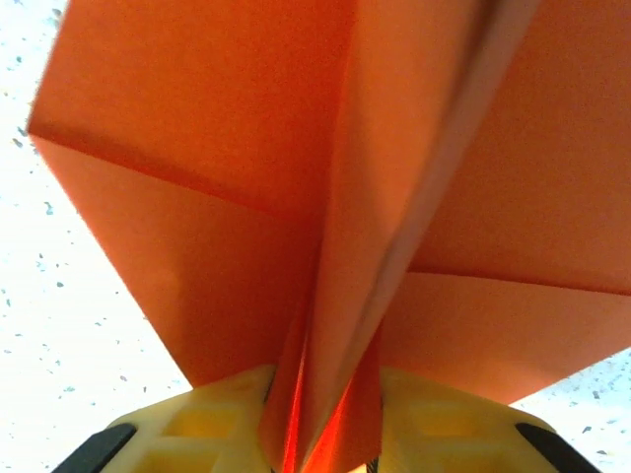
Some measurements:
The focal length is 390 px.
The distance between the camera and point <496, 329> comes out to 0.080m.
The depth of the paper plane at pixel <227, 197> is 0.074m.
The distance from the paper plane at pixel <227, 197> to point <542, 179> is 0.058m.
Relative to the camera, point <187, 52> sits at a depth of 0.067m.
Seen from the camera, point <151, 54> lies at a depth of 0.066m.
